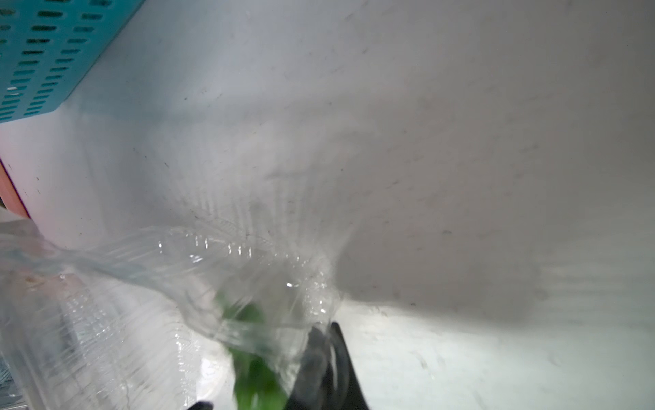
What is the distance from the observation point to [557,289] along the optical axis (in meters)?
0.069

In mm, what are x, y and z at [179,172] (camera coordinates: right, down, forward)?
(-84, -17, 133)

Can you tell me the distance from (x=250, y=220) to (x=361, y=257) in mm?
59

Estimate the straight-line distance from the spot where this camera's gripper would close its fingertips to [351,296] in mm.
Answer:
19

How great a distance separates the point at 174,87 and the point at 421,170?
122 mm

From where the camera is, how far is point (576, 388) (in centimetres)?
7.4

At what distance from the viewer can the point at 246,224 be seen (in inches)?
4.74

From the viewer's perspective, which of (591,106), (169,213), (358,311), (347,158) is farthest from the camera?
(169,213)

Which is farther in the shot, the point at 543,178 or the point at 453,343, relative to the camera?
the point at 453,343

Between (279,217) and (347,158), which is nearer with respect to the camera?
(347,158)

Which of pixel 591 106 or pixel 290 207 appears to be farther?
pixel 290 207

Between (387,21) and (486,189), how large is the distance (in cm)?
5.5

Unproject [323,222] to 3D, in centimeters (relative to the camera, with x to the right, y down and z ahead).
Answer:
(-0.1, 0.8, 9.9)

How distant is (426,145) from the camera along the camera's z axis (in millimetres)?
72

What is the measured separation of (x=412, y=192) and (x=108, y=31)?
165 millimetres

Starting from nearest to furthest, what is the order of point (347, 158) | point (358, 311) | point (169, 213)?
point (347, 158) < point (358, 311) < point (169, 213)

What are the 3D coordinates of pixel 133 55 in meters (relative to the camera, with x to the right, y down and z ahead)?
(-0.102, -0.073, 0.123)

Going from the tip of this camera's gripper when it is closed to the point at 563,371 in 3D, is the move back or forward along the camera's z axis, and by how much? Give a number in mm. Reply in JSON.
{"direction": "back", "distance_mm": 21}

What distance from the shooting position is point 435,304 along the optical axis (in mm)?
88

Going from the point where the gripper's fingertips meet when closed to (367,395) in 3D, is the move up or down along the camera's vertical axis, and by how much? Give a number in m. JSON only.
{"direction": "down", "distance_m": 0.042}

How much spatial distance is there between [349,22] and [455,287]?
0.090 meters

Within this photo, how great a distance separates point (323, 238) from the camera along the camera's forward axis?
102mm

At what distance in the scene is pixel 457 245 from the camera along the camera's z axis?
77 millimetres

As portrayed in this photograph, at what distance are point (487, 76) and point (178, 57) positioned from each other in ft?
0.413

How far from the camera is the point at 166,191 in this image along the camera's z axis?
14.4 cm

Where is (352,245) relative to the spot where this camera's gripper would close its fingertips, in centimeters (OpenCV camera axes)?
(1.1, -3.4, 0.1)

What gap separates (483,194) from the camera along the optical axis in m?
0.069
